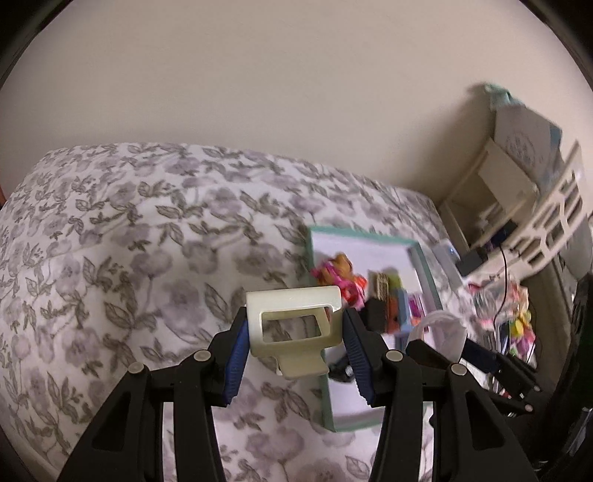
The spot at (251, 289) — depth?
(A) 7.4 centimeters
(B) 14.9 centimeters
(C) 60.8 centimeters
(D) 30.1 centimeters
D
Do you think the spot at (232, 290) or the spot at (260, 230) is closer to the camera?
(A) the spot at (232, 290)
(B) the spot at (260, 230)
A
Depth-wise, the spot at (241, 328) or the spot at (157, 320): which comes first?
(A) the spot at (157, 320)
(B) the spot at (241, 328)
B
Tell which is farther away: the cream plastic clip @ (294, 326) or the spot at (395, 73).
(A) the spot at (395, 73)
(B) the cream plastic clip @ (294, 326)
A
